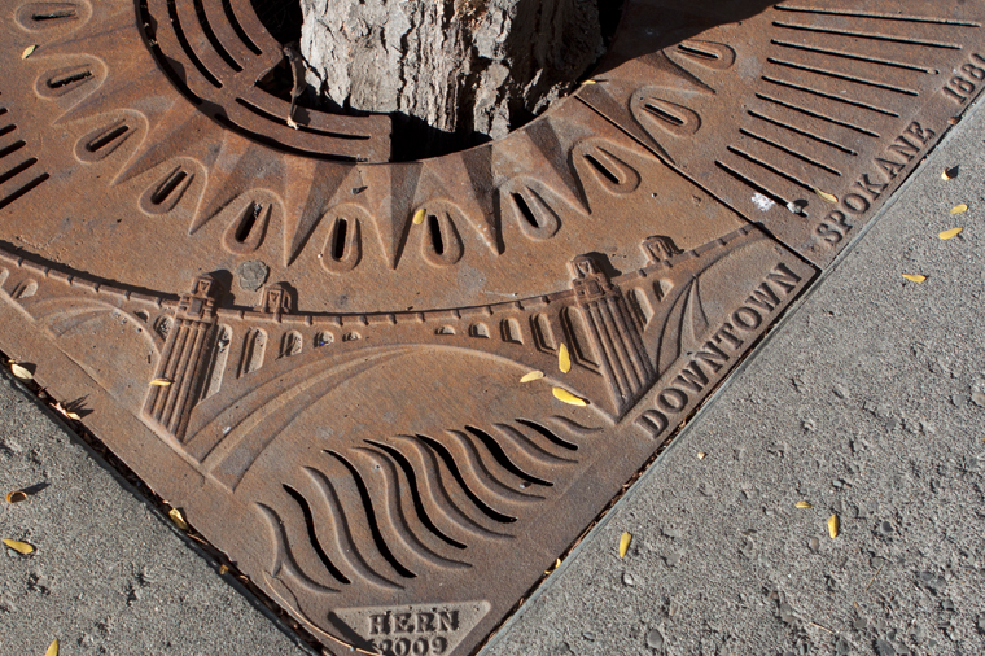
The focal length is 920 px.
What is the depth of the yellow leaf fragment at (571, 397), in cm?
220.7
